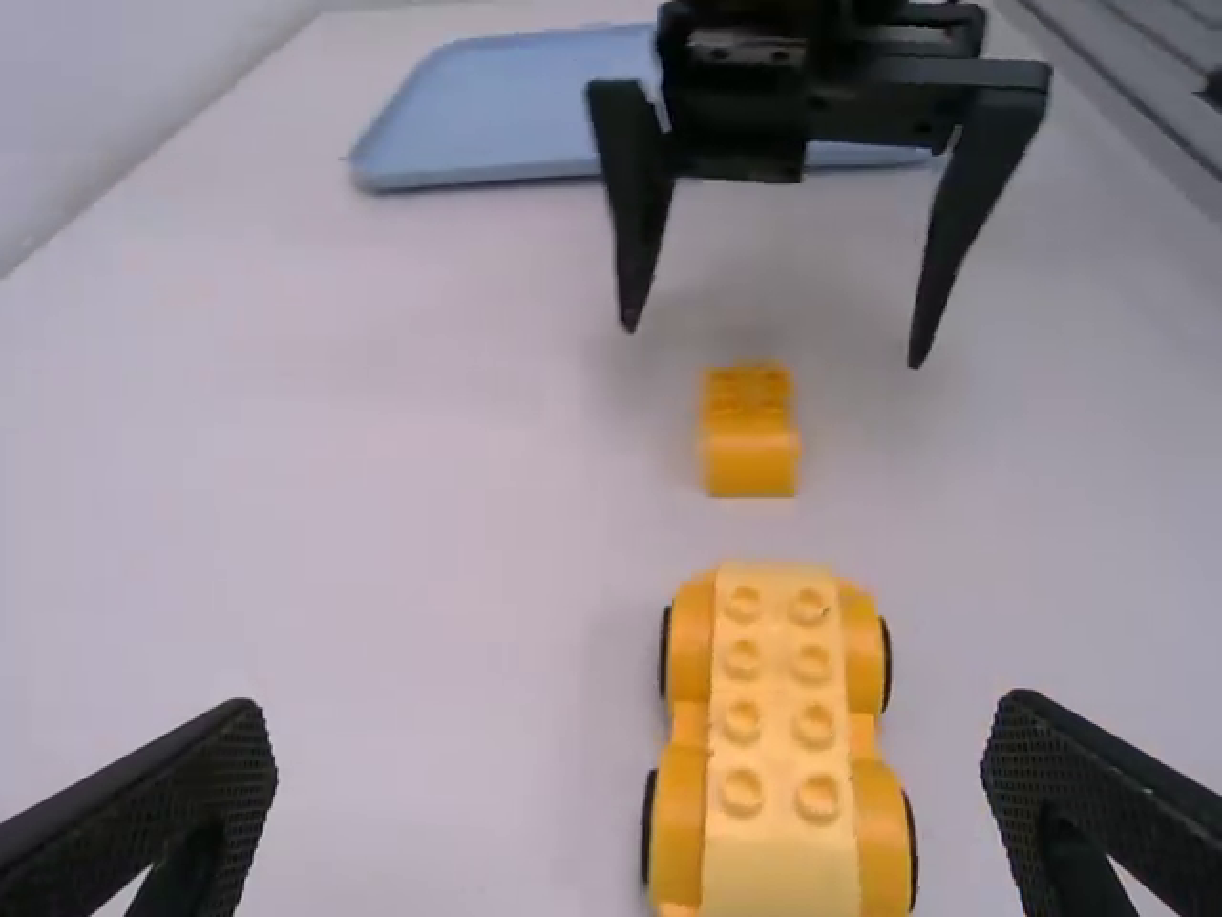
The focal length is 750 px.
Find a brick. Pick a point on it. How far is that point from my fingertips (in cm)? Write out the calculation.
Where the fingertips would meet: at (631, 736), depth ≈ 9.5 cm
Brick: at (751, 438), depth ≈ 25.6 cm
Forward = object depth - fingertip depth = 25.6 - 9.5 = 16.1 cm
Right of the fingertips ≈ 4.2 cm
Down from the fingertips ≈ -4.4 cm
Total distance = sqrt(forward^2 + right^2 + down^2) = sqrt(16.1^2 + 4.2^2 + (-4.4)^2) = 17.2 cm
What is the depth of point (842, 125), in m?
0.246
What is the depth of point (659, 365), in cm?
32.6
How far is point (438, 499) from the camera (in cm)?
28.0
